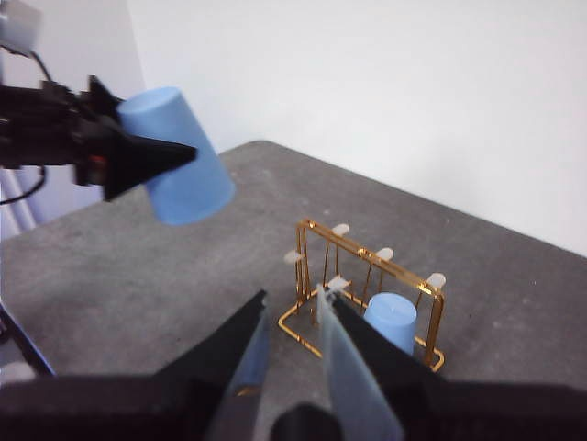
pixel (x=416, y=65) camera distance - 820 mm
pixel (x=504, y=359) depth value - 591 mm
pixel (x=559, y=390) depth value - 58 mm
